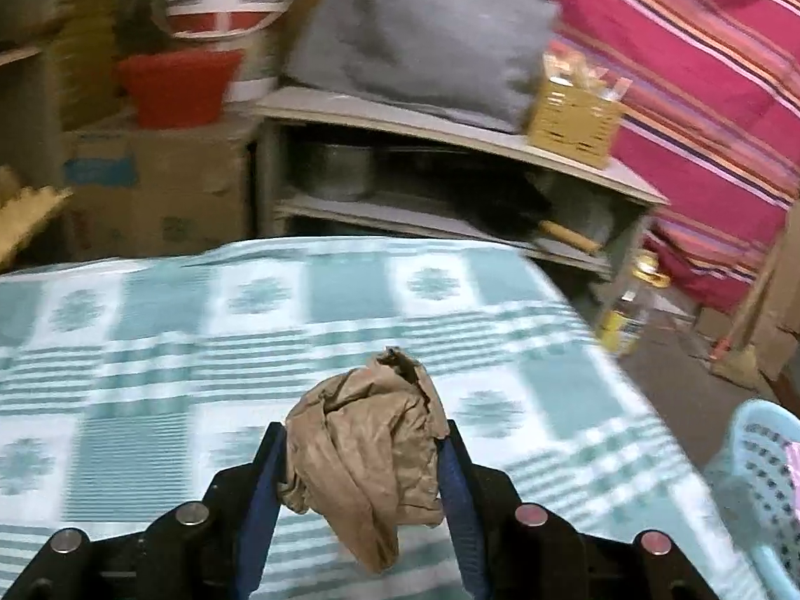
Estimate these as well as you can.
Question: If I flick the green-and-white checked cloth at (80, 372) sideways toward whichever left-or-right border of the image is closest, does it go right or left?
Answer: Left

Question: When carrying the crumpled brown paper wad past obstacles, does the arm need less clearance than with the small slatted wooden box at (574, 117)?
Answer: Yes

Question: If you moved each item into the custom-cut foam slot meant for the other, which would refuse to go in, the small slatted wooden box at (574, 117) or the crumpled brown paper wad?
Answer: The small slatted wooden box

